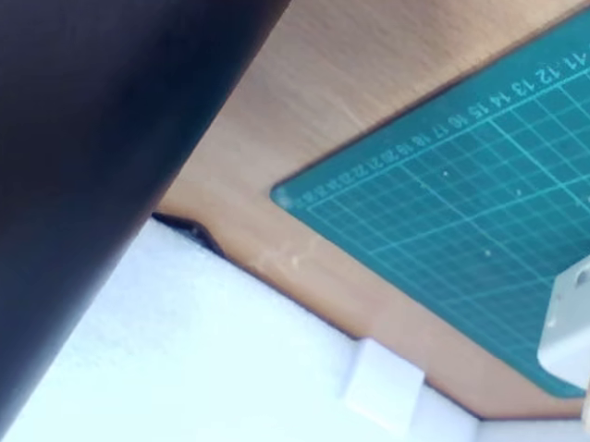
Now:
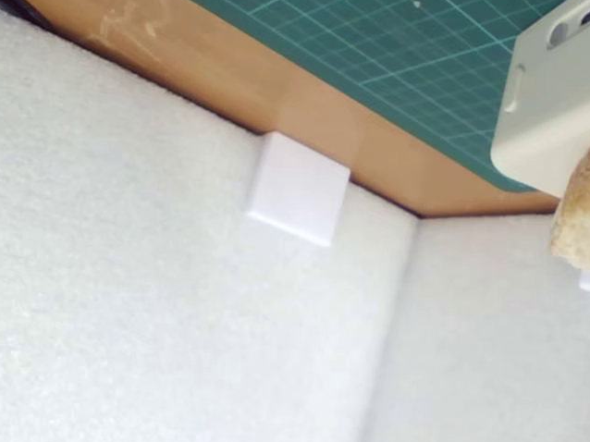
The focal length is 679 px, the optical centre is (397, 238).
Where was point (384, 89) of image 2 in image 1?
[460, 307]
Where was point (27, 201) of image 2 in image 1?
[189, 379]
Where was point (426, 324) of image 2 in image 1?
out of view
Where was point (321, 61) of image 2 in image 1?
[416, 286]
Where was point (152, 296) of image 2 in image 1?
out of view
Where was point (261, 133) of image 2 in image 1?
[357, 339]
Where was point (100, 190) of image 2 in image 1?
[239, 374]
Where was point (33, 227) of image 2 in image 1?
[190, 399]
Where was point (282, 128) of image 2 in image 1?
[374, 336]
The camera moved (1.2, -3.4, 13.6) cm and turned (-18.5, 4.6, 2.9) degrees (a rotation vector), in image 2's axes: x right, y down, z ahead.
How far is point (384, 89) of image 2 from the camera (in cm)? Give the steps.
Match in image 1: (460, 307)
Lens distortion: small
Without the rotation = (460, 307) rotated by (18.5, -4.6, -2.9) degrees = (403, 83)
Shift in x = 403 - 384 = 19 px
Pixels from centre = 403 - 397 = 6 px
Depth = (focal length * move right - pixels from centre * move ahead) / shift = (679 * 1.2 - 6 * 13.6) / 19 = (814.8 - 81.6) / 19 = 733.2 / 19 = 38.6 cm
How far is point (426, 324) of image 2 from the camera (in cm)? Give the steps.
Match in image 1: out of view, so can't triangulate
Estimated depth: about 58.4 cm
